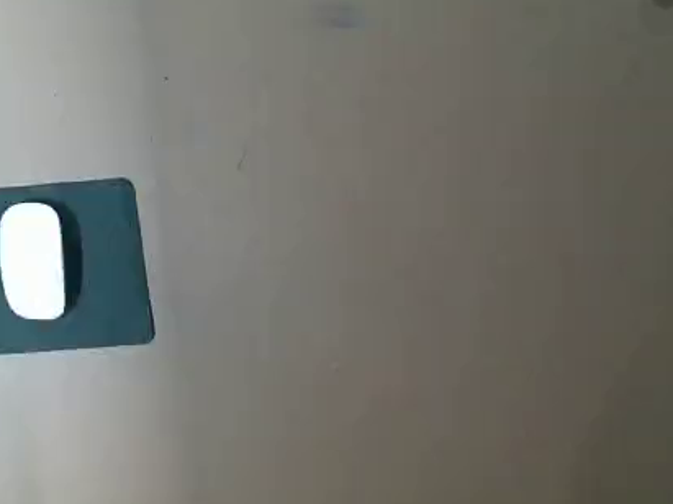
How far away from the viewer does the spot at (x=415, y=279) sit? Approx. 62.6 cm
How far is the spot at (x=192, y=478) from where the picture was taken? Approx. 64.5 cm
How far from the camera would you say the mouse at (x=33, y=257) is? Approx. 58.0 cm
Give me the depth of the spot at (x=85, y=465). Approx. 63.5 cm
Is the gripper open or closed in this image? This cannot be determined, as no gripper is clearly visible in the image.
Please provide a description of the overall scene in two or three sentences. The photo shows a plain, greyish-brown surface that is mostly empty, with a few small marks on it. At the left edge, a white computer mouse rests on a dark mouse pad with rounded corners. The lighting is brighter on the left and dimmer towards the right.
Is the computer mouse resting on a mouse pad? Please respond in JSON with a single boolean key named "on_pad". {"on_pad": true}
